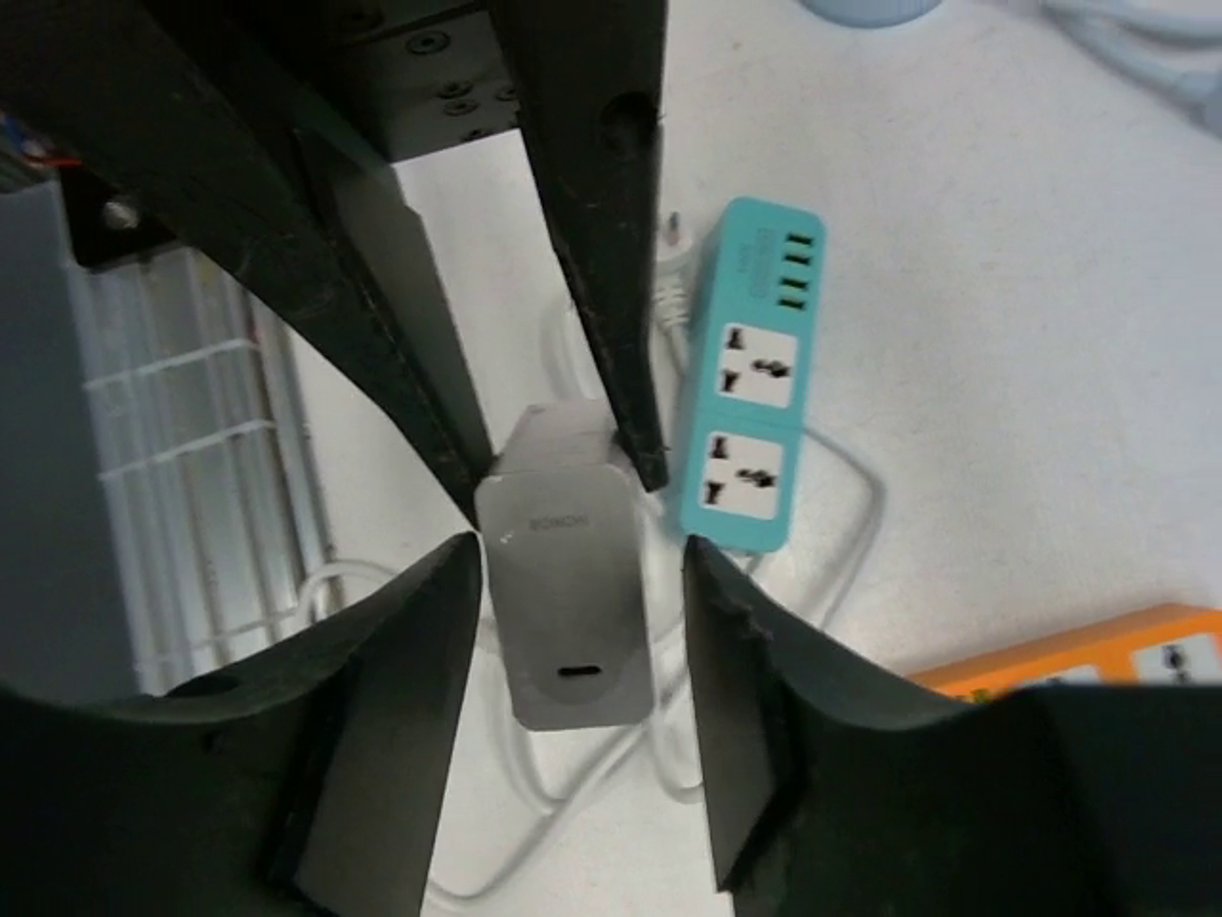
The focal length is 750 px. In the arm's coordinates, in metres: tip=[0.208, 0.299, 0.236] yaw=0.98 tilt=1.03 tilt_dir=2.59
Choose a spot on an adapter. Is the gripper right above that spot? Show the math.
Adapter: pixel (558, 497)
Where the gripper would land: (579, 552)
Offset right in the image ~ -0.002 m
Offset up in the image ~ 0.010 m
Image right, in the arm's axes = (cos(yaw), sin(yaw)) = (cos(0.98), sin(0.98)) = (0.557, 0.830)
Image up, in the arm's axes = (-sin(yaw), cos(yaw)) = (-0.830, 0.557)
Move = offset right * image right + offset up * image up = -0.002 * (0.557, 0.830) + 0.010 * (-0.830, 0.557) = (-0.009, 0.004) m
New position = tip + move = (0.208, 0.299) + (-0.009, 0.004) = (0.199, 0.303) m
Distance to move = sqrt((-0.009)**2 + 0.004**2) = 0.010 m
Lined up (within 0.02 m)? 0.010 < 0.02, so yes
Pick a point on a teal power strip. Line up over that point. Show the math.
Teal power strip: pixel (760, 268)
Where the gripper would land: (579, 552)
Offset right in the image ~ 0.060 m
Offset up in the image ~ 0.134 m
Image right, in the arm's axes = (cos(yaw), sin(yaw)) = (cos(0.98), sin(0.98)) = (0.557, 0.830)
Image up, in the arm's axes = (-sin(yaw), cos(yaw)) = (-0.830, 0.557)
Move = offset right * image right + offset up * image up = 0.060 * (0.557, 0.830) + 0.134 * (-0.830, 0.557) = (-0.078, 0.124) m
New position = tip + move = (0.208, 0.299) + (-0.078, 0.124) = (0.130, 0.423) m
Distance to move = sqrt((-0.078)**2 + 0.124**2) = 0.146 m
Already lined up (within 0.02 m)? 0.146 >= 0.02, so no
